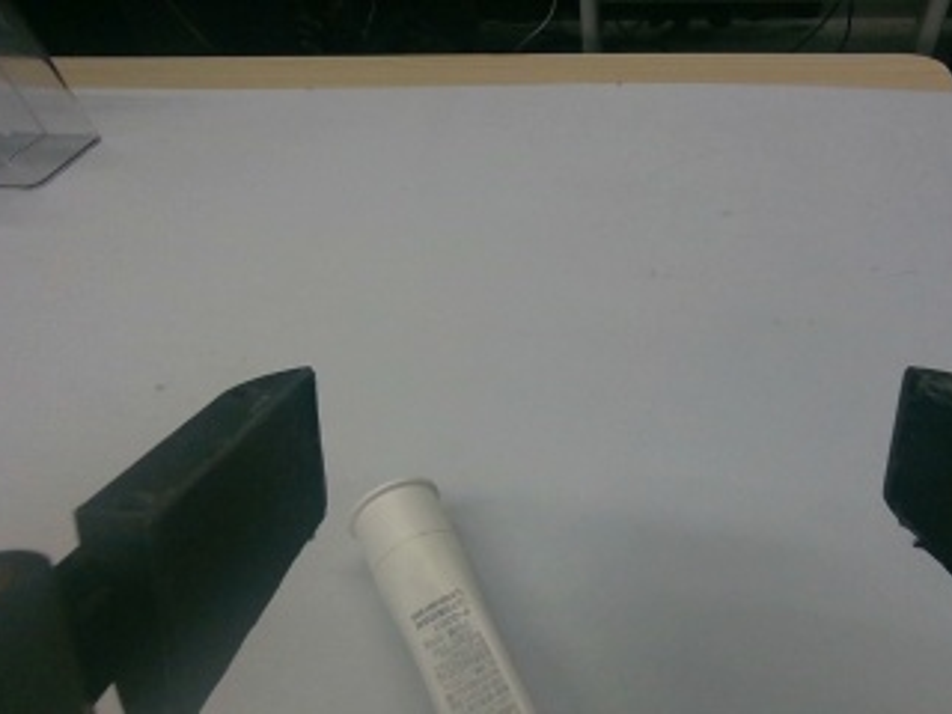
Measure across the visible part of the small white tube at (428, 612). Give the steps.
True size ~ 2.0 cm
Edges: (399, 625), (478, 590)
Size in the image = sqrt((478 - 399)**2 + (625 - 590)**2) = 86 px
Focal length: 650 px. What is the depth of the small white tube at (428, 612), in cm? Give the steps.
Distance from the camera = focal length * true size / size in the image = 650 * 2.0 / 86 = 15.1 cm
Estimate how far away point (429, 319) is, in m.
0.255
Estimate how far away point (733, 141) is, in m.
0.321
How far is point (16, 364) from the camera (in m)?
0.263
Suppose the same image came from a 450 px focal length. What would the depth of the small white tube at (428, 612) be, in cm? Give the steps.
Distance from the camera = focal length * true size / size in the image = 450 * 2.0 / 86 = 10.5 cm
